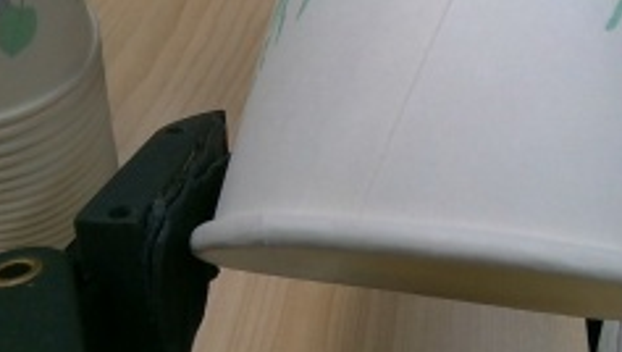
<question>From where this photo was taken, how far away is point <358, 124>? Measure in metres. Just the number.</question>
<answer>0.06</answer>
<question>From where this photo was taken, how far away is point <360, 311>? Measure in metres. Just the number.</question>
<answer>0.25</answer>
<question>From where this photo was taken, how far away is point <38, 32>? Measure in metres. Just the number.</question>
<answer>0.15</answer>
